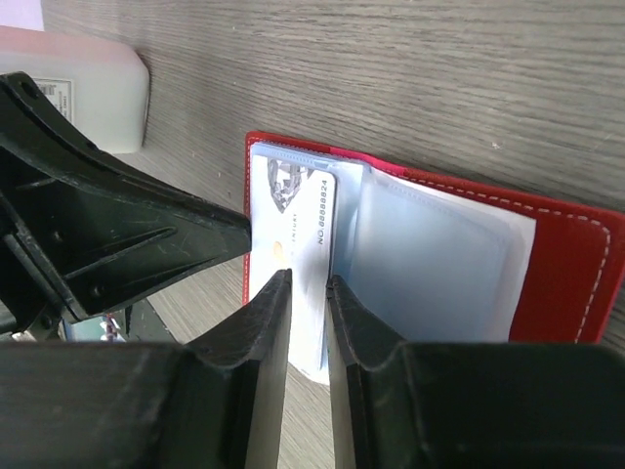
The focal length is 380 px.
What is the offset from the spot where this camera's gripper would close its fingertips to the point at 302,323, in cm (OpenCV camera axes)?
(-0.2, 2.2, 2.1)

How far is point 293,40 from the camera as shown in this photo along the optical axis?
15.8 cm

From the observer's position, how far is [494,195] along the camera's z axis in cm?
10.5

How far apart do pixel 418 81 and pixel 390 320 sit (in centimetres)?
8.3

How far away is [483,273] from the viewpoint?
0.111 metres

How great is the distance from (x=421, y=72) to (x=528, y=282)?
69 millimetres

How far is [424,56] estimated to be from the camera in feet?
0.379

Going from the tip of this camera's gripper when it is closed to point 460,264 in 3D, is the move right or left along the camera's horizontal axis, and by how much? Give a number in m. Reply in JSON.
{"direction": "right", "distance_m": 0.047}

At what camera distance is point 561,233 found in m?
0.095

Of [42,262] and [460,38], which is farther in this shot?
[42,262]

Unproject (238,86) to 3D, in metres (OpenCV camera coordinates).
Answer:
(-0.038, -0.075, 0.193)

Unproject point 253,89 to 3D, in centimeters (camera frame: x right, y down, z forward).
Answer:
(-2.9, -7.0, 18.4)

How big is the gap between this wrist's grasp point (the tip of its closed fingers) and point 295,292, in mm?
23

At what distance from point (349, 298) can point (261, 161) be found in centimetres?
8.3

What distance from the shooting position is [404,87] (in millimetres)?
122

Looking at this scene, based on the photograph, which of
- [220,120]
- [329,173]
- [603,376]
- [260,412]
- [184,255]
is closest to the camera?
[603,376]

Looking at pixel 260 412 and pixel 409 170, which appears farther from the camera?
pixel 409 170

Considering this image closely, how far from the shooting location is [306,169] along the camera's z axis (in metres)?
0.150

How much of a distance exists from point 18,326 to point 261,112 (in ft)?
0.441

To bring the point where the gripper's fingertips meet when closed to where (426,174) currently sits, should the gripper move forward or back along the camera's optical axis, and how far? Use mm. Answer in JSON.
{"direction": "back", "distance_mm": 29}

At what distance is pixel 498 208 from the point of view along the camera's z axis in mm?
104

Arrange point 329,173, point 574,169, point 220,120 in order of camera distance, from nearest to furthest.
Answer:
point 574,169
point 329,173
point 220,120

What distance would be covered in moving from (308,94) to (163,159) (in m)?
0.168

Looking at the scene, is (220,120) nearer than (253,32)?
No

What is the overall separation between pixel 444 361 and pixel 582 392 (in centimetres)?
1.1

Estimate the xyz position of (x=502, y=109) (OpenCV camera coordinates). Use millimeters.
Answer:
(50, -33, 102)

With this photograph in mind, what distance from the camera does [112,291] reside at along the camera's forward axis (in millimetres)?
173
